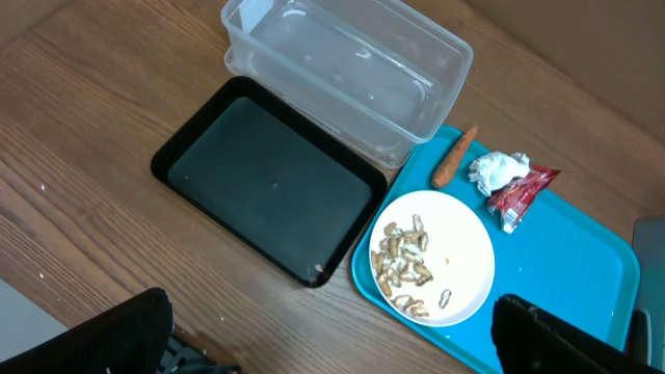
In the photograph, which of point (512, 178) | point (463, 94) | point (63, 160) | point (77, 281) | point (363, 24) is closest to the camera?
point (77, 281)

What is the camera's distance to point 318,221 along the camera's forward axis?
47.0cm

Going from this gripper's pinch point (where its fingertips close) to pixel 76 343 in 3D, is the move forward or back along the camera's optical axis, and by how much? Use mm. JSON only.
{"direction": "back", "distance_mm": 33}

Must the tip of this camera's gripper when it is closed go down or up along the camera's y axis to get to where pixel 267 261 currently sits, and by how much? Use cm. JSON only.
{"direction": "down", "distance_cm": 6.2}

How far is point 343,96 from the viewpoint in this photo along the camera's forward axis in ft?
1.388

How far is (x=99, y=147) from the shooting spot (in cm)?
44.4

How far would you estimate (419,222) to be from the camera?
49.2 centimetres

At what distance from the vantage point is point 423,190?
1.685ft

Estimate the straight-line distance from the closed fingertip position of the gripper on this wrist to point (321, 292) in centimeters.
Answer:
36.6

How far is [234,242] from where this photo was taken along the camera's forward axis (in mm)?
443

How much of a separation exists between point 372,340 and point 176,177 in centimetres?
33.9

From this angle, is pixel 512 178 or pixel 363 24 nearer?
pixel 512 178

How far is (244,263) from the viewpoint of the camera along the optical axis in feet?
1.438

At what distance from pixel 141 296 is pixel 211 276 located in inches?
14.50

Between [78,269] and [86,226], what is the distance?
5.1 centimetres

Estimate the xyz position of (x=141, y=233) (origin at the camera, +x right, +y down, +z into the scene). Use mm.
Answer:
(-243, 57, 425)

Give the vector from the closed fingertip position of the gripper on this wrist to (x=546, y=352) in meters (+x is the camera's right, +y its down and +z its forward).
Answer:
(0.048, 0.002, -0.022)

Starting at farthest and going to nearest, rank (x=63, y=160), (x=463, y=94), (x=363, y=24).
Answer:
(x=463, y=94) → (x=363, y=24) → (x=63, y=160)

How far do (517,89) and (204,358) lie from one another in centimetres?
65.4

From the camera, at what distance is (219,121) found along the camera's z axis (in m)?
0.484

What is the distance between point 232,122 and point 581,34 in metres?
0.605

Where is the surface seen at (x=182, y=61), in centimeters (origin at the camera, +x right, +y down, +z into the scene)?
(-22.5, -18.9, 50.1)

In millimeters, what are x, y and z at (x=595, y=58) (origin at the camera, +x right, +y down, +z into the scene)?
(467, -231, 594)

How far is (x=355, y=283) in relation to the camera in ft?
1.462

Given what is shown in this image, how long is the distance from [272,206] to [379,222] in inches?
5.94

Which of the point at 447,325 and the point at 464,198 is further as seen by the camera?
the point at 464,198

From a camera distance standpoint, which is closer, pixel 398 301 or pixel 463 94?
pixel 398 301
